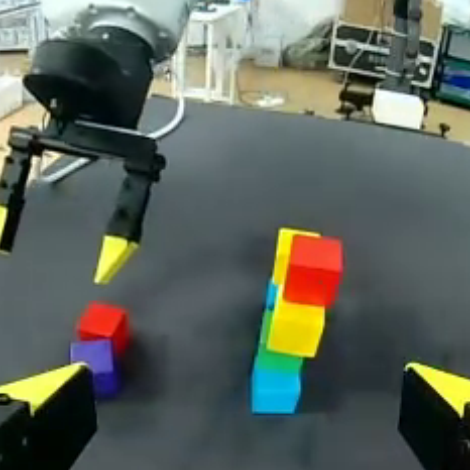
If I drag the purple cube near [85, 351] straight toward the yellow cube near [297, 327], which way does it move in the image, left or right?
right
Cutting the photo along a vertical line between the red cube near [315, 267] and the purple cube near [85, 351], which half, left or right, would the purple cube near [85, 351] end up in?
left
Measured horizontally, which side edge of the photo is a longer distance from the red cube near [315, 267]: right or left?
left
